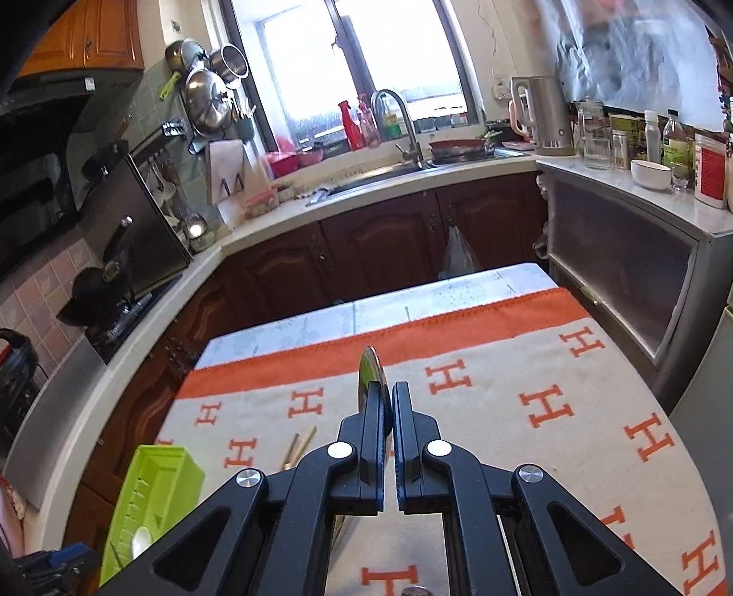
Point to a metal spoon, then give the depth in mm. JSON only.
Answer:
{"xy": [370, 374], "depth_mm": 124}

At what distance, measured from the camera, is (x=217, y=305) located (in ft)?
2.78

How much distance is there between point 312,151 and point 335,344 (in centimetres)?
119.0

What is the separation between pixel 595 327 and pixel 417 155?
108.8cm

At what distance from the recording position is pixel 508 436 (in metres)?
0.23

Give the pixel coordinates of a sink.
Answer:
(396, 167)

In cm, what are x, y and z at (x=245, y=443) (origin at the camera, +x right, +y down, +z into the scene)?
(-15.5, 17.8, 31.4)

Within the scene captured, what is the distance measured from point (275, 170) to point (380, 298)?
1.16 meters

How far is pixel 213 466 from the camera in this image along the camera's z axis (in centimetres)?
29.1

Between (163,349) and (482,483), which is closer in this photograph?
(482,483)

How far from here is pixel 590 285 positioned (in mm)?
652

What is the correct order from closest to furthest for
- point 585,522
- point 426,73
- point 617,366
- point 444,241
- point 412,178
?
point 585,522
point 617,366
point 412,178
point 444,241
point 426,73

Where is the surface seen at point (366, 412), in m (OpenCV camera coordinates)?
(0.000, 0.039, 0.096)

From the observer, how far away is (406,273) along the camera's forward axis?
973 mm

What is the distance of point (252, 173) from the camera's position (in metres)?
1.21

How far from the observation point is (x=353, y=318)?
480mm

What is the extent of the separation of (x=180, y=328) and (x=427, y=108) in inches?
54.89

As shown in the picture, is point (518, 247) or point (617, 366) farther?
point (518, 247)

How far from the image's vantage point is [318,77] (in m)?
1.21
